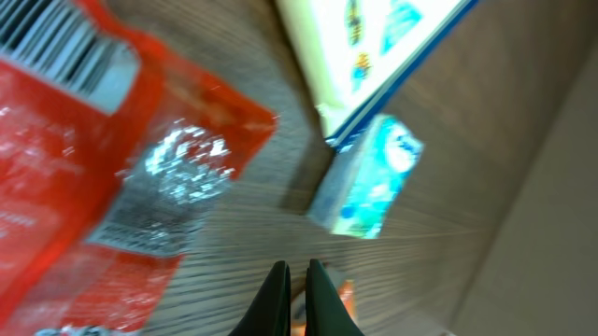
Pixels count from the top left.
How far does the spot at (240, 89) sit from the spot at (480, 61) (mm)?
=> 248 millimetres
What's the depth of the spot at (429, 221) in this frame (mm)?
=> 343 millimetres
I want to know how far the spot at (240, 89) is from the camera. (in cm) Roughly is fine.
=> 13 centimetres
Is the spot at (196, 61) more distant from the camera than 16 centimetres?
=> nope
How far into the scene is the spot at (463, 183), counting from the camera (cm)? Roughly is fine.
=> 37 centimetres
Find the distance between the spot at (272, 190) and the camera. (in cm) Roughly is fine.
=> 16 centimetres
